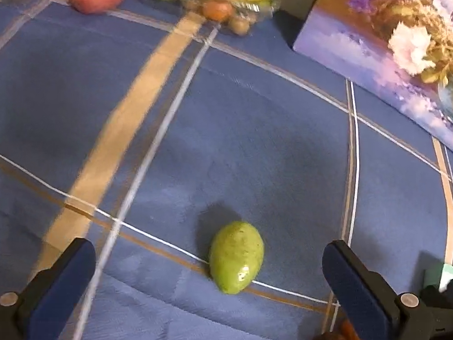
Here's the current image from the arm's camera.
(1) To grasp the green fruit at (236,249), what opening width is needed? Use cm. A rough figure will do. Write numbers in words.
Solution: four centimetres
